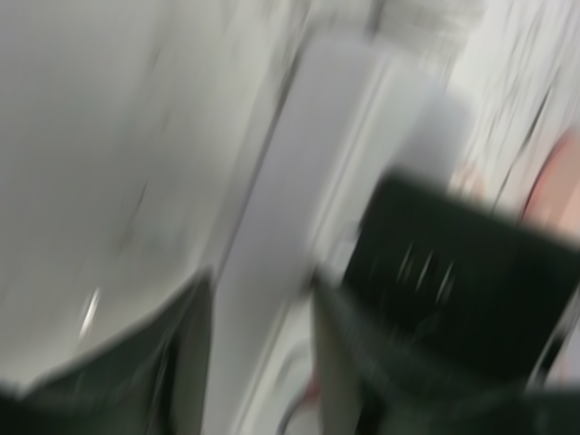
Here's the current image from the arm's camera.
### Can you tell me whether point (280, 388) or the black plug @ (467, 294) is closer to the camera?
the black plug @ (467, 294)

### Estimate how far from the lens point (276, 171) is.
approximately 153 millimetres

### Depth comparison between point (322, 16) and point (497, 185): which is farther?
point (497, 185)

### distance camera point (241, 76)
approximately 142 millimetres

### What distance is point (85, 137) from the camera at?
approximately 114 millimetres

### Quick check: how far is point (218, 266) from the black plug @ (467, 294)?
approximately 77 millimetres

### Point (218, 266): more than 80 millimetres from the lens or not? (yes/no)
yes

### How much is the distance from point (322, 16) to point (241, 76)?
approximately 35 millimetres

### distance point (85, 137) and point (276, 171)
approximately 58 millimetres

